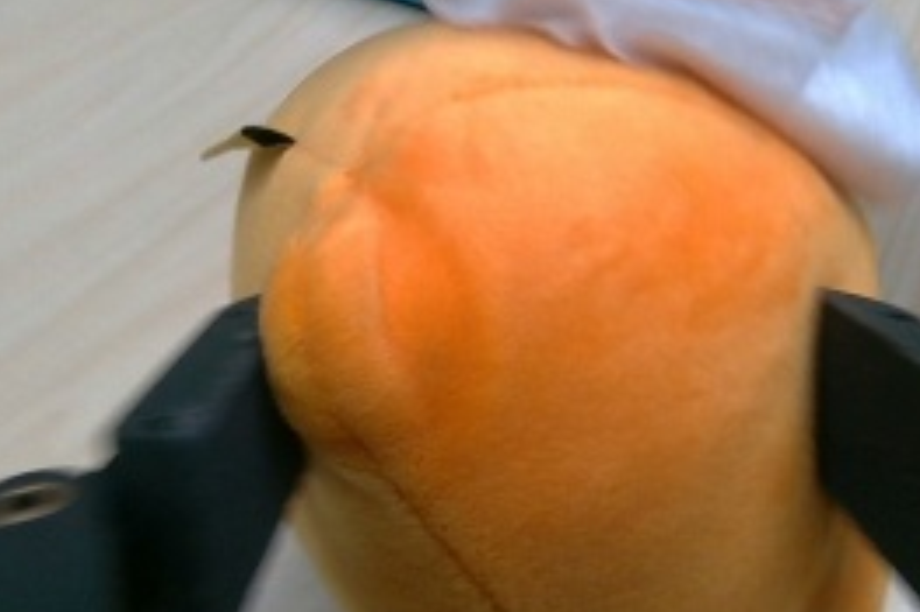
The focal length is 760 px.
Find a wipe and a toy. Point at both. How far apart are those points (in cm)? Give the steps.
Wipe: pixel (729, 26), depth ≈ 10.5 cm
Toy: pixel (554, 306), depth ≈ 7.6 cm
Gap in the image plane ≈ 4.7 cm
Depth gap = 10.5 - 7.6 = 2.9 cm
Straight-line distance = √(gap in the image plane² + depth gap²) = √(4.7² + 2.9²) = 5.5 cm
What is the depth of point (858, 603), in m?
0.094
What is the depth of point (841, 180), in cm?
10.1
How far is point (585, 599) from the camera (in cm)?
7.7
